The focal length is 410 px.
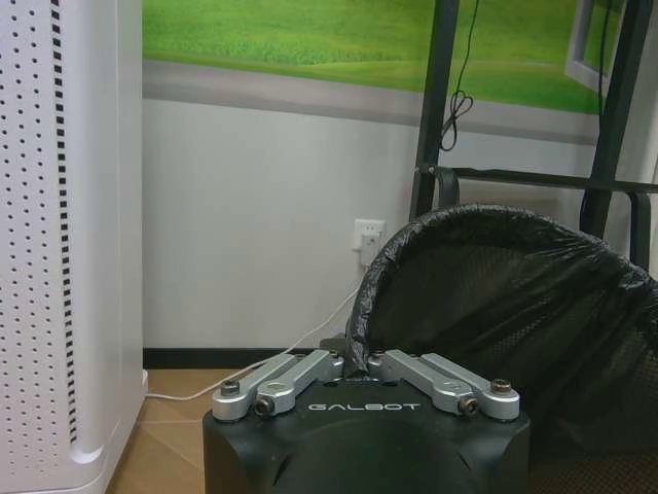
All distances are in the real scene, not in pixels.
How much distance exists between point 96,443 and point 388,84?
973mm

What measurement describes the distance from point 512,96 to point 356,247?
59.8 cm

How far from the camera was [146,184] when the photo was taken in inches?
38.84

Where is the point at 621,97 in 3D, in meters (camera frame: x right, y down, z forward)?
(0.749, -0.404, 1.034)

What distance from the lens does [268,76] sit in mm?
984

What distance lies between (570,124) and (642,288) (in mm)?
1109

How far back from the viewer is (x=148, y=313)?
105.6 cm

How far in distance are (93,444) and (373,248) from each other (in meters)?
0.746

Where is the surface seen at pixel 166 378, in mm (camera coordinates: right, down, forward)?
(-426, 321, 1043)

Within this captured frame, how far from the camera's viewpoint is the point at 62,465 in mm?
549

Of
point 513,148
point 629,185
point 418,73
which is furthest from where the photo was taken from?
point 513,148

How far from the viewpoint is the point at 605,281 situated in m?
0.253

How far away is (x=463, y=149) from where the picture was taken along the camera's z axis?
1114mm

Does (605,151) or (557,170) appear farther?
(557,170)

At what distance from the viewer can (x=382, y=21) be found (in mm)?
1003

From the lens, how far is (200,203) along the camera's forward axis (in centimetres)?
102.0

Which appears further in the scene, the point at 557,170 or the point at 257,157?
the point at 557,170

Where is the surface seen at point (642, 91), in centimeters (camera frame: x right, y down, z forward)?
(85.0, -44.5, 109.6)

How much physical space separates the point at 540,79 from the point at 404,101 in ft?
1.304

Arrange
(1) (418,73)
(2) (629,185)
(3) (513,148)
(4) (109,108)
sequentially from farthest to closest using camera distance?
(3) (513,148) > (1) (418,73) > (2) (629,185) > (4) (109,108)

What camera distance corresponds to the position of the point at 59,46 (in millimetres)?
455

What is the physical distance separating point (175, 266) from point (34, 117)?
24.26 inches

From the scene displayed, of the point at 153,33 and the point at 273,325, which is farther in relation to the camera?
the point at 273,325
